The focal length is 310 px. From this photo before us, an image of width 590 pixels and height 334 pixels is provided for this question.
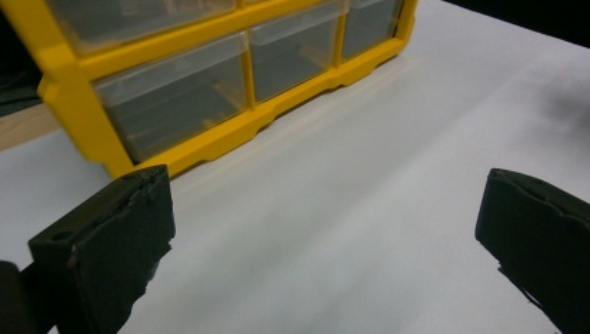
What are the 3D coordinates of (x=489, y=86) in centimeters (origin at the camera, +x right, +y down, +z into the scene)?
(24.5, -10.2, 38.8)

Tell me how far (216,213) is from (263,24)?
159 millimetres

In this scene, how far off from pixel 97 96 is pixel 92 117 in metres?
0.01

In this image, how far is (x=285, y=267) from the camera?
0.23 meters

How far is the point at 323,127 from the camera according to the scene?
32.8 cm

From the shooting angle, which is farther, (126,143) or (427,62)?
(427,62)

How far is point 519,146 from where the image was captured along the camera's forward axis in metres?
0.32

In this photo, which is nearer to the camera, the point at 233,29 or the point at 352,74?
the point at 233,29

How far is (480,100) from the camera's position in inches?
14.42

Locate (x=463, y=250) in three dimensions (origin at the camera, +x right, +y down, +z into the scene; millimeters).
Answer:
(130, 64, 237)

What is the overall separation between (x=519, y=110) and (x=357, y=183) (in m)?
0.23

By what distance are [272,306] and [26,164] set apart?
26.5cm

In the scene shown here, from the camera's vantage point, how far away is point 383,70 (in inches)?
15.98

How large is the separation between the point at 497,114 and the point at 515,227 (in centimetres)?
33.5

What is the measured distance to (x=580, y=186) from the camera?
0.925 ft

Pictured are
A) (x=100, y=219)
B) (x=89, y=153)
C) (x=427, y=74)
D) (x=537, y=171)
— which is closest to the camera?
(x=100, y=219)

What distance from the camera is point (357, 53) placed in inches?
14.81

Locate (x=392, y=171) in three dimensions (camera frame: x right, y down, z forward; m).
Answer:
(0.091, 0.005, 0.289)

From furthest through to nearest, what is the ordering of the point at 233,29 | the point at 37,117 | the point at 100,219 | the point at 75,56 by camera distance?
1. the point at 37,117
2. the point at 233,29
3. the point at 75,56
4. the point at 100,219

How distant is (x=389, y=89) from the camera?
0.38 metres

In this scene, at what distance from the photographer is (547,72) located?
413mm

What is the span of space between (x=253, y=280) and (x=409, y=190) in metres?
0.15

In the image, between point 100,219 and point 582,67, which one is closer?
point 100,219
